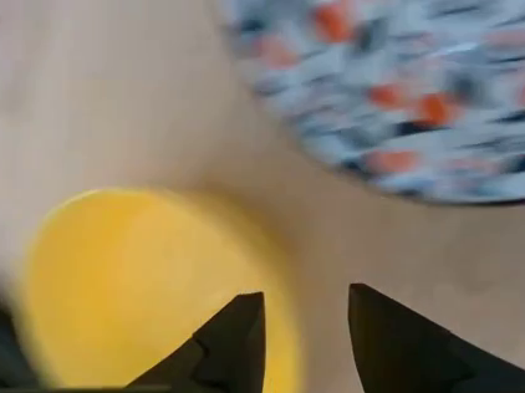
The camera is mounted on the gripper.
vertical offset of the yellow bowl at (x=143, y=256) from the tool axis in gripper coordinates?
down by 0.029 m

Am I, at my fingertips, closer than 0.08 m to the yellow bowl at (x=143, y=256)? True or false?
false

